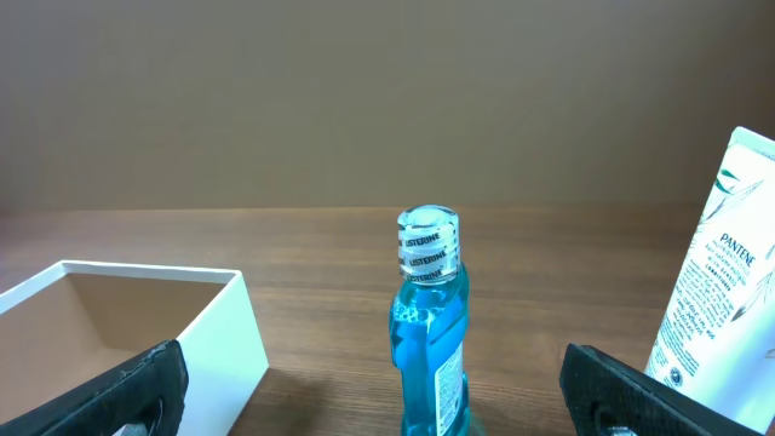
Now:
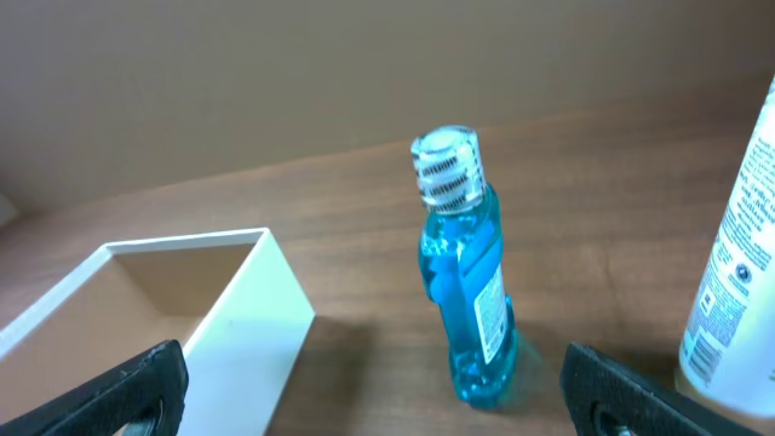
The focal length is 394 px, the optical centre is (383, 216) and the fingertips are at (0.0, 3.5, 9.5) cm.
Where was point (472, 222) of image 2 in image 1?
[441, 296]
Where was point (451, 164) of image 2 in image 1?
[432, 239]
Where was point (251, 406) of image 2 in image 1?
out of view
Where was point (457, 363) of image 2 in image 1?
[409, 434]
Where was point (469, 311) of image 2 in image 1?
[429, 382]
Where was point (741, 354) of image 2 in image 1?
out of view
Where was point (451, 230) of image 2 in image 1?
[422, 300]
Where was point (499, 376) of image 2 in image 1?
out of view
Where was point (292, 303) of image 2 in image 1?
[249, 350]
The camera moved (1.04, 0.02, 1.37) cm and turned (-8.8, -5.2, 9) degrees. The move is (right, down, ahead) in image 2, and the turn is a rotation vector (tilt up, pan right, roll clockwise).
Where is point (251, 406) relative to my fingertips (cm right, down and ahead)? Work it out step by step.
In image 1: out of view, so can't triangulate
Estimated depth: about 26.6 cm
Right of the camera = (x - centre x) * depth / focal length = (251 - 383) * 26.6 / 394 = -8.9 cm
Down from the camera = (y - centre y) * depth / focal length = (406 - 216) * 26.6 / 394 = 12.8 cm
From the fingertips = (right, down, depth) - fingertips = (-8.9, 12.8, 26.6) - (0.0, 3.5, 9.5) = (-8.9, 9.3, 17.1) cm
Between the fingers? no
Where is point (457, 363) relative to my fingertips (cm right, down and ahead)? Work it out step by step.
In image 1: (409, 434)
Lens distortion: small
Corrected for the turn = (409, 434) rotated by (8.8, 5.2, -9) degrees = (470, 354)
Parallax in x = 470 - 457 = 13 px
Pixels from centre = 470 - 383 = 87 px
Depth = (focal length * move right - pixels from centre * move ahead) / parallax = (394 * 1.04 - 87 * 1.37) / 13 = (409.76 - 119.19) / 13 = 290.57 / 13 = 22.4 cm
Right of the camera = (x - centre x) * depth / focal length = (457 - 383) * 22.4 / 394 = 4.2 cm
Down from the camera = (y - centre y) * depth / focal length = (363 - 216) * 22.4 / 394 = 8.4 cm
From the fingertips = (right, down, depth) - fingertips = (4.2, 8.4, 22.4) - (0.0, 3.5, 9.5) = (4.2, 4.9, 12.9) cm
Between the fingers? no
